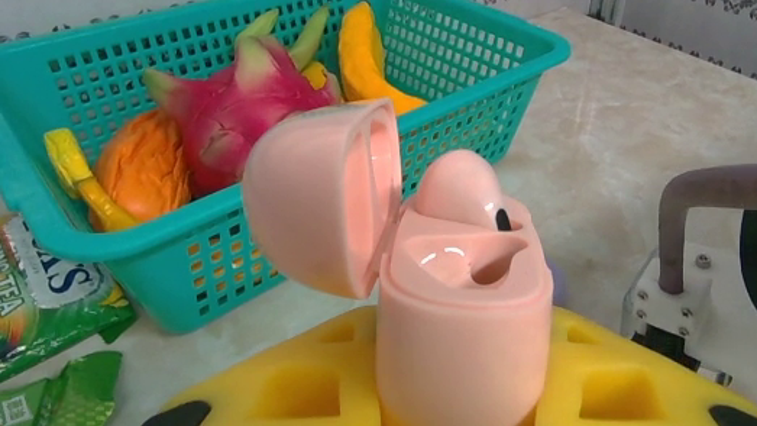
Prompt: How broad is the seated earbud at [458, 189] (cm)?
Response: 1.2

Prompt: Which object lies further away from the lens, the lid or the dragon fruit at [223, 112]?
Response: dragon fruit

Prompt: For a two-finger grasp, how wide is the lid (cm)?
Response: 2.4

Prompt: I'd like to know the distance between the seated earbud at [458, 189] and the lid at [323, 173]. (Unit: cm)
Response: 2.2

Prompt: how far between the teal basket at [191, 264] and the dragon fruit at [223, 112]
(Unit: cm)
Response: 10.8

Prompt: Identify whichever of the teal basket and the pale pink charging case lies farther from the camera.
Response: teal basket

